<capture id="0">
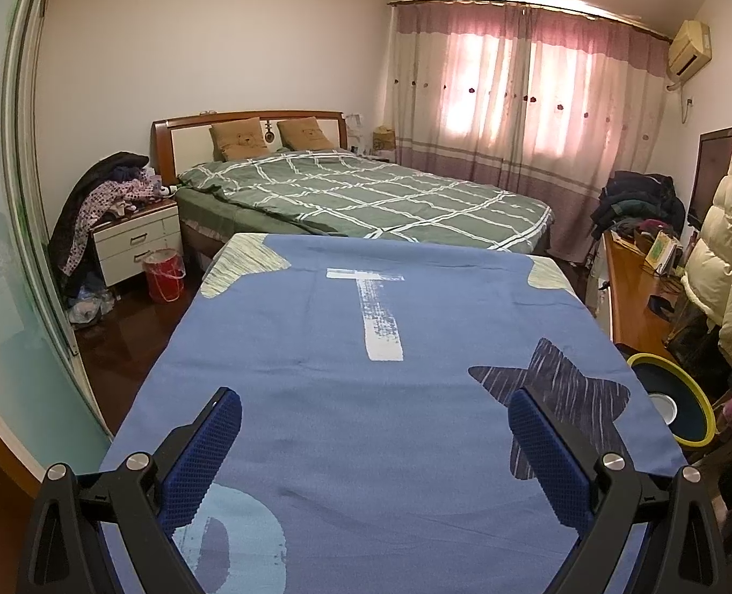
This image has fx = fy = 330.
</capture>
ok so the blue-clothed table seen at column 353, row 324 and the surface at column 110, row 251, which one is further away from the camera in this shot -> the surface at column 110, row 251
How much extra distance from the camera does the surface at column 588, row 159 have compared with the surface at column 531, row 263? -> 174.4 cm
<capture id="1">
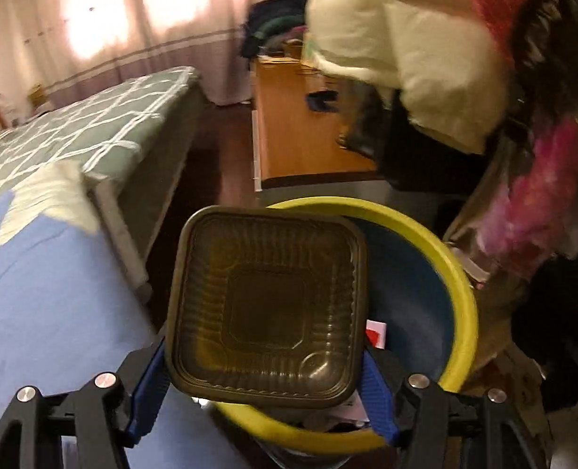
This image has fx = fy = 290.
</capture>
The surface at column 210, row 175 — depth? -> 178.4 cm
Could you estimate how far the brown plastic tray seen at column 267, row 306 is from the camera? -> 9.8 cm
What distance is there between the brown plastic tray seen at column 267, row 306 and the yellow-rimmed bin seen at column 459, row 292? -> 18.9 cm
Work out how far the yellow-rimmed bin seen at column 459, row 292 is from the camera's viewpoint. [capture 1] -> 20.9 cm
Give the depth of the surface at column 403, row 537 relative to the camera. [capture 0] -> 18.7 cm
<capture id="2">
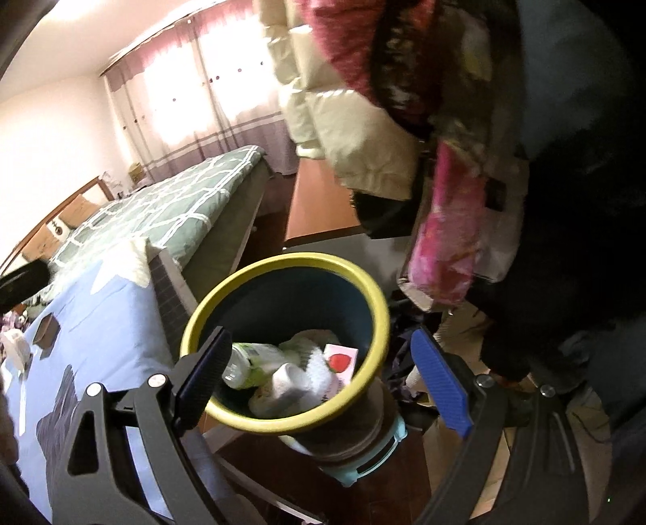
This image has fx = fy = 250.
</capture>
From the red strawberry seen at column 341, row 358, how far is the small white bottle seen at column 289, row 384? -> 9.8 cm
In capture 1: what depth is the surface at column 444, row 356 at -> 19.7 cm
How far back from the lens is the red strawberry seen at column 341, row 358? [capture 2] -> 34.0 cm
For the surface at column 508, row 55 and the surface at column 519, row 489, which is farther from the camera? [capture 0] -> the surface at column 508, row 55
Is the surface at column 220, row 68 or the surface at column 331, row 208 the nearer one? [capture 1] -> the surface at column 331, row 208
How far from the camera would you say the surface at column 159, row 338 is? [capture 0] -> 147.5 cm
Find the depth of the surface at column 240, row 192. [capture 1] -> 163.7 cm
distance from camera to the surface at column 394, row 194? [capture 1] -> 60.3 cm
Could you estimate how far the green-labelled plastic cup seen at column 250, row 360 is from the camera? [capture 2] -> 27.8 cm
